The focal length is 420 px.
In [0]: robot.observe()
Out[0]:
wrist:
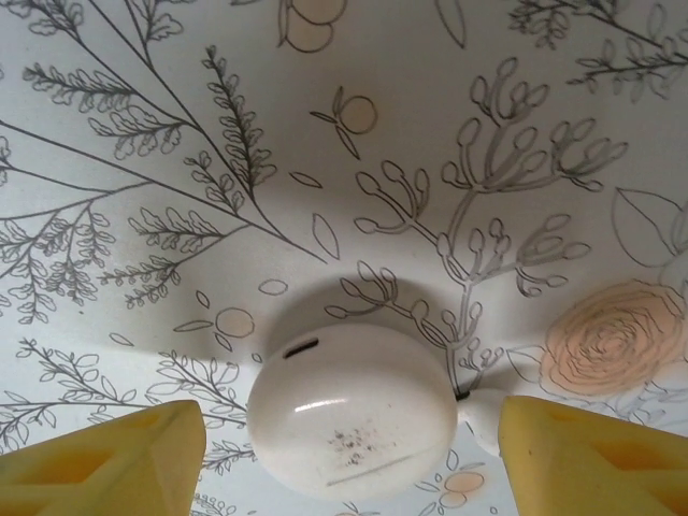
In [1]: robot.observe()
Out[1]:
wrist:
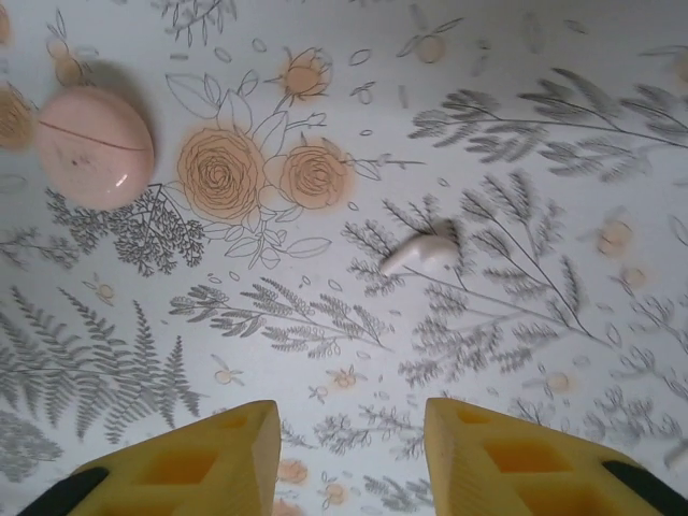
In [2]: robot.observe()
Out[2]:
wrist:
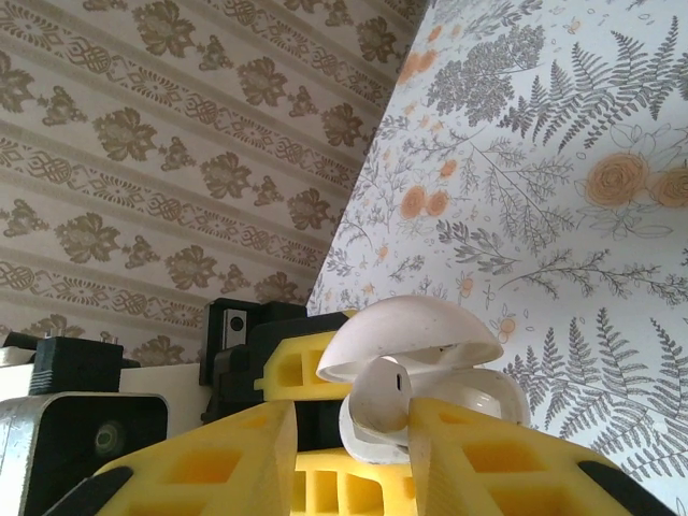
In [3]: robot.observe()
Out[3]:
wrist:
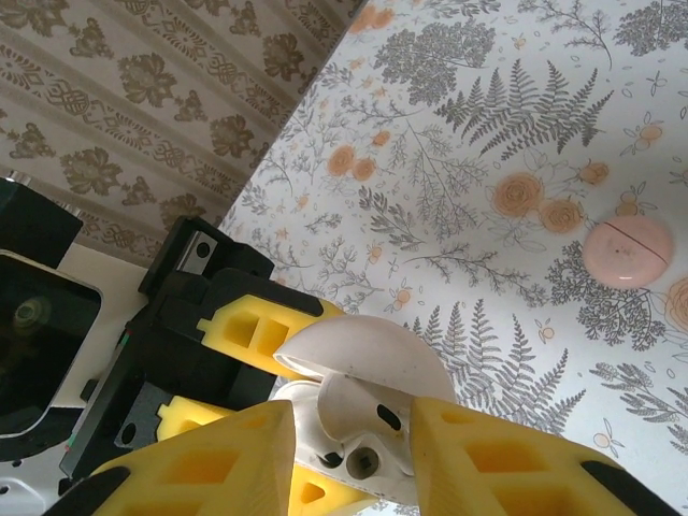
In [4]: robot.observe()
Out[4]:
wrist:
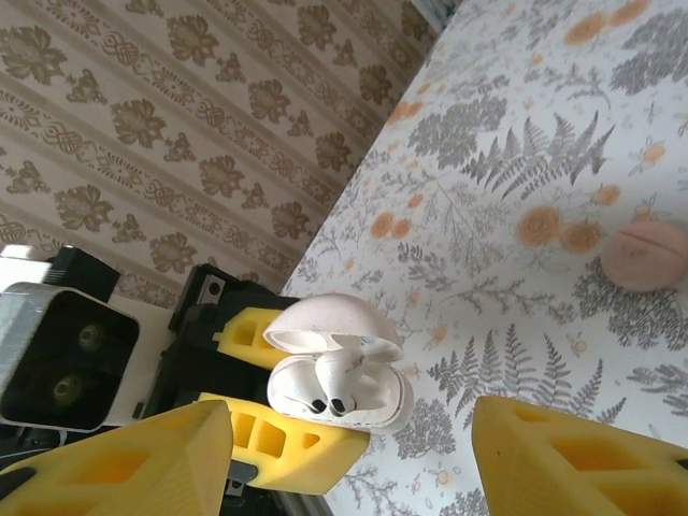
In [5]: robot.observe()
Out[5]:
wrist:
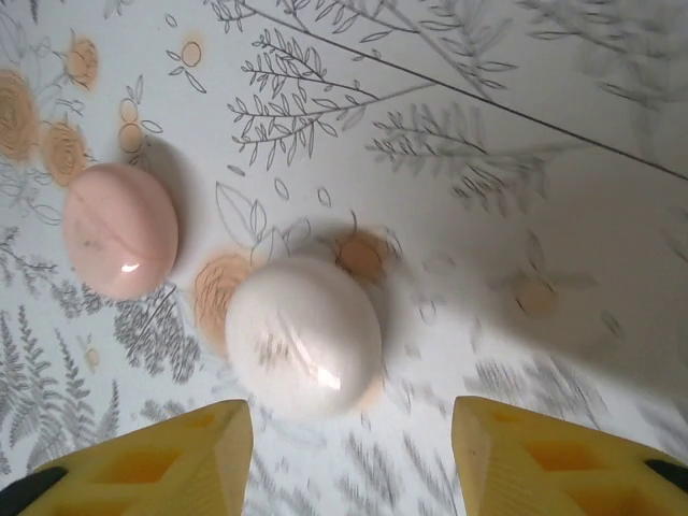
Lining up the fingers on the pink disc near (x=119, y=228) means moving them 8 cm to the left and 2 cm up.
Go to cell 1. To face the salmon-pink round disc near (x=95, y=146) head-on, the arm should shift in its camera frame up.
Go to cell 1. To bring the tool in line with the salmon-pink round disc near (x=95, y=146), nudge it left.
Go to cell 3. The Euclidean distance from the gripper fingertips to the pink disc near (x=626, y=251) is 25 cm.
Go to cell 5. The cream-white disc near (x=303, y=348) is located 3 cm from the end effector's fingertips.
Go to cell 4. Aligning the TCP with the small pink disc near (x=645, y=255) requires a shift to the right.
